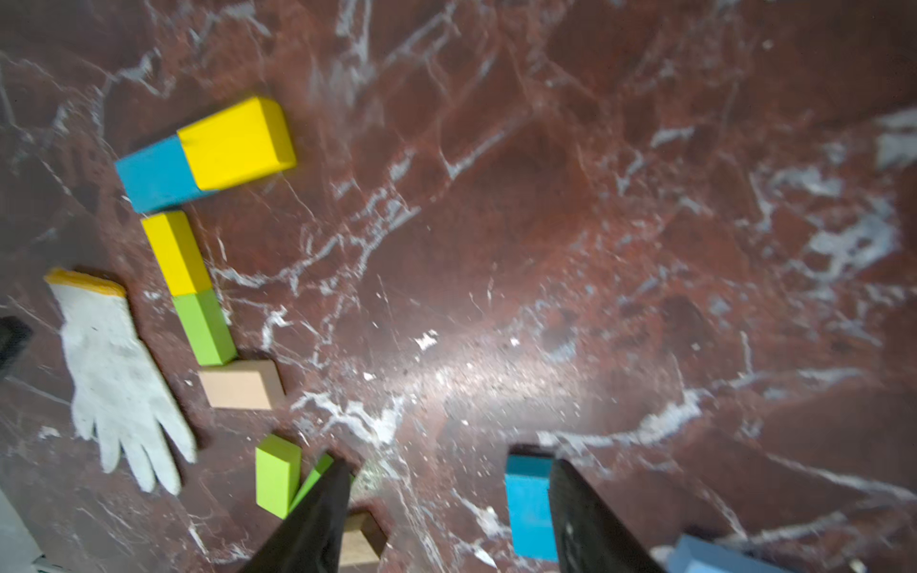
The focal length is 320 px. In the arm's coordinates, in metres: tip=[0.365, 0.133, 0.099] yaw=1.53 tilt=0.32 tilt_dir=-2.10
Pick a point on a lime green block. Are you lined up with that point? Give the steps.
Lime green block: pixel (198, 309)
Spot straight below the gripper: (497, 334)
Offset right in the picture: about -0.200 m
Offset up in the picture: about -0.005 m (measured in the arm's xy plane; from this camera angle, the point appears above the landing spot)
Picture right, in the arm's axes = (cos(yaw), sin(yaw)) = (cos(1.53), sin(1.53)) = (0.041, 0.999)
Picture up, in the arm's axes = (-sin(yaw), cos(yaw)) = (-0.999, 0.041)
Move = offset right * picture right + offset up * picture up = -0.200 * (0.041, 0.999) + (-0.005) * (-0.999, 0.041) = (-0.003, -0.200) m
Target = tip + move = (0.365, 0.133) + (-0.003, -0.200) = (0.362, -0.067) m
Length of the move = sqrt((-0.003)^2 + (-0.200)^2) = 0.200 m
Lined up (within 0.02 m)? 0.200 >= 0.02, so no
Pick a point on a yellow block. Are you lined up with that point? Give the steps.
Yellow block: pixel (237, 146)
Spot straight below the gripper: (497, 334)
Offset right in the picture: about -0.141 m
Offset up in the picture: about 0.090 m
Picture right, in the arm's axes = (cos(yaw), sin(yaw)) = (cos(1.53), sin(1.53)) = (0.041, 0.999)
Picture up, in the arm's axes = (-sin(yaw), cos(yaw)) = (-0.999, 0.041)
Move = offset right * picture right + offset up * picture up = -0.141 * (0.041, 0.999) + 0.090 * (-0.999, 0.041) = (-0.096, -0.137) m
Target = tip + move = (0.365, 0.133) + (-0.096, -0.137) = (0.269, -0.004) m
Length of the move = sqrt((-0.096)^2 + (-0.137)^2) = 0.167 m
Lined up (within 0.02 m)? 0.167 >= 0.02, so no
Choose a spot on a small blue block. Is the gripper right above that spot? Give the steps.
Small blue block: pixel (154, 172)
Spot straight below the gripper: (497, 334)
Offset right in the picture: about -0.206 m
Offset up in the picture: about 0.078 m
Picture right, in the arm's axes = (cos(yaw), sin(yaw)) = (cos(1.53), sin(1.53)) = (0.041, 0.999)
Picture up, in the arm's axes = (-sin(yaw), cos(yaw)) = (-0.999, 0.041)
Move = offset right * picture right + offset up * picture up = -0.206 * (0.041, 0.999) + 0.078 * (-0.999, 0.041) = (-0.086, -0.203) m
Target = tip + move = (0.365, 0.133) + (-0.086, -0.203) = (0.279, -0.070) m
Length of the move = sqrt((-0.086)^2 + (-0.203)^2) = 0.220 m
Lined up (within 0.02 m)? 0.220 >= 0.02, so no
